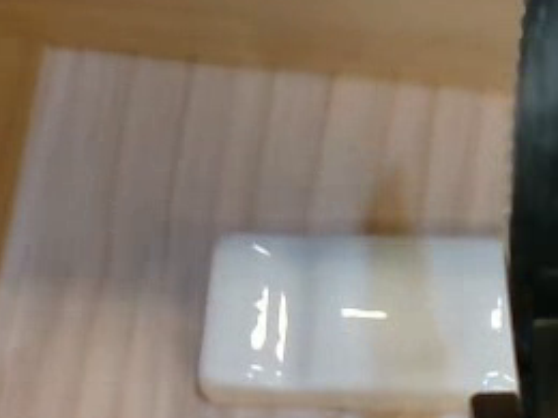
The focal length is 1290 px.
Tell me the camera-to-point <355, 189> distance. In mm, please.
352
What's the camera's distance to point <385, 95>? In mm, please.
359
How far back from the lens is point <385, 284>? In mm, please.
321
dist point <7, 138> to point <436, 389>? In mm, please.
142
